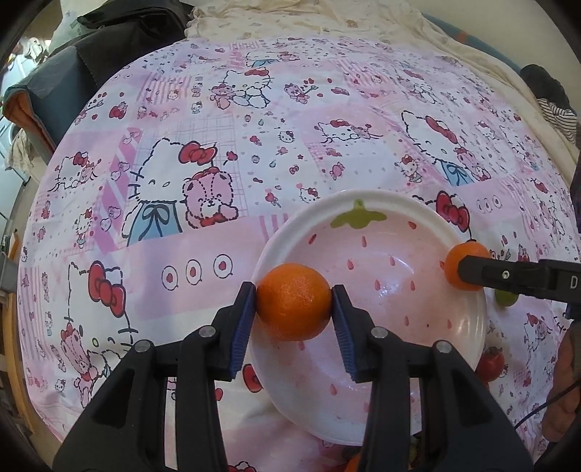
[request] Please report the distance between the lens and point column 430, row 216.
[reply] 6.8 in
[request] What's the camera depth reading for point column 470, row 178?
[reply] 8.1 in
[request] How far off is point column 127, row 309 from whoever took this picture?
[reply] 5.0 in
